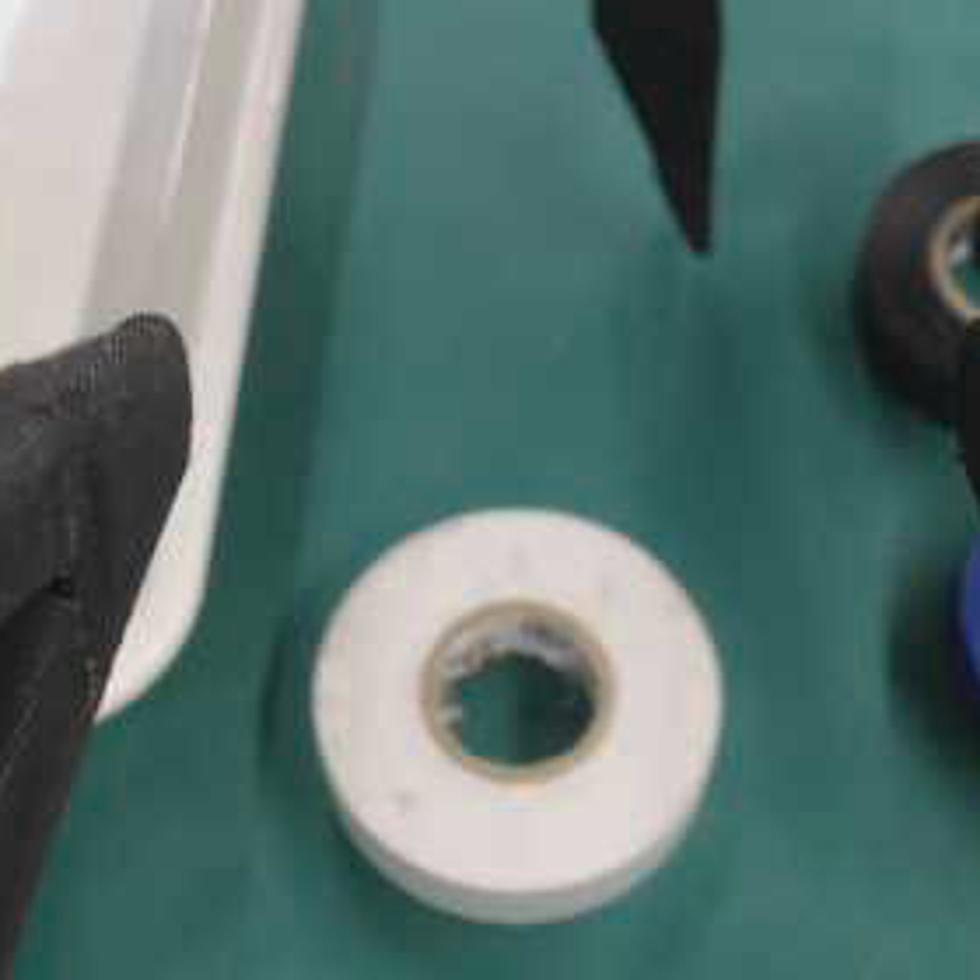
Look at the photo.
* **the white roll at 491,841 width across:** 8cm.
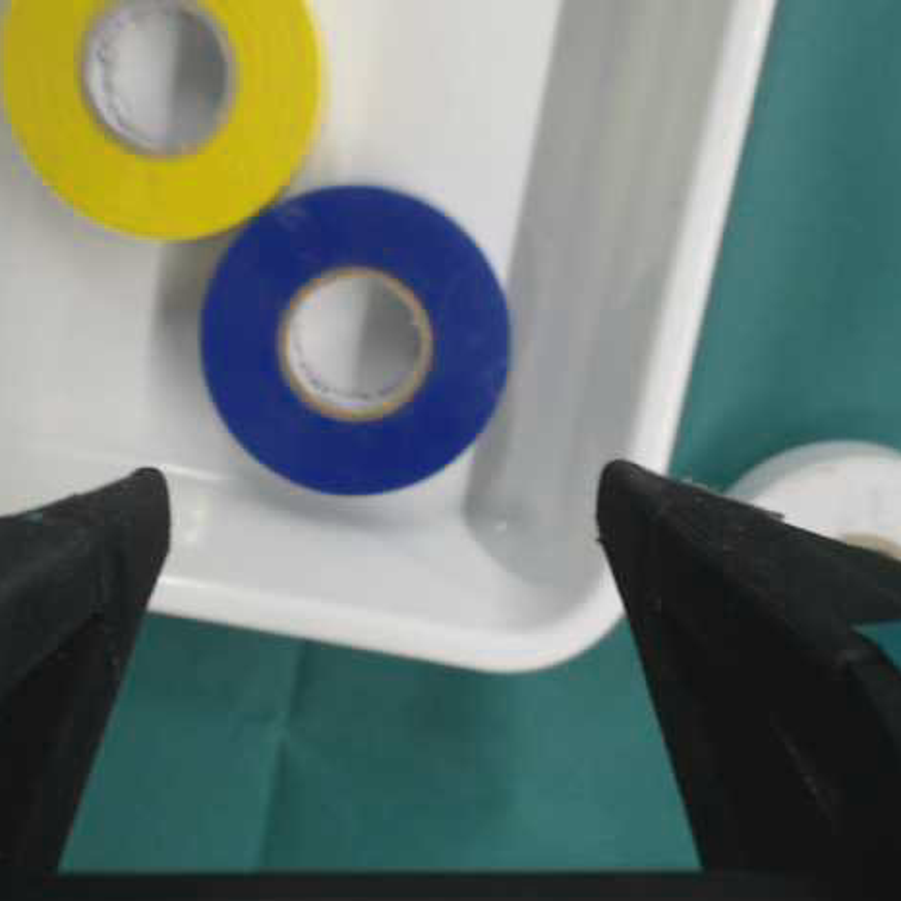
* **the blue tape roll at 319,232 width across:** 7cm.
